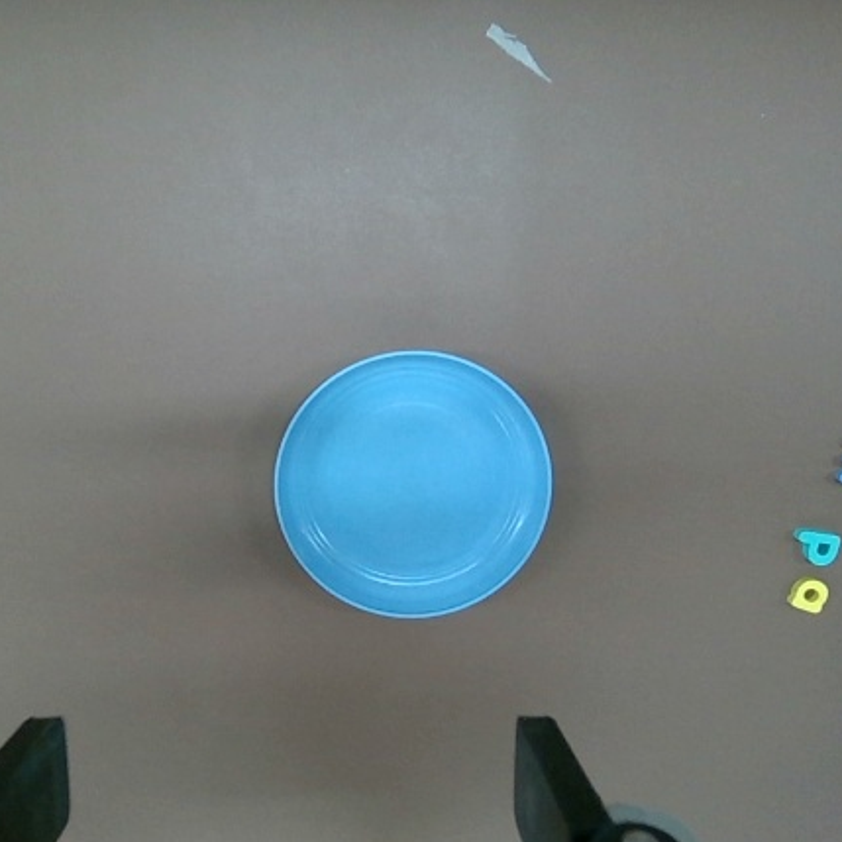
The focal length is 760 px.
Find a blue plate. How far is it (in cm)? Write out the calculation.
Position in the image: (411, 468)
Opposite edges: (275, 484), (550, 484)
Apparent span = 550 - 275 = 275 px
Real span ~ 19.5 cm
Depth = focal length * real span / apparent span = 760 * 19.5 / 275 = 53.9 cm
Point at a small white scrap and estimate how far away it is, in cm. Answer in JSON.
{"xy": [507, 40], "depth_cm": 50.1}
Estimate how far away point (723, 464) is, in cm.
55.6
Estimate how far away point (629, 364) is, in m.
0.54
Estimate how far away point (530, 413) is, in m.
0.53
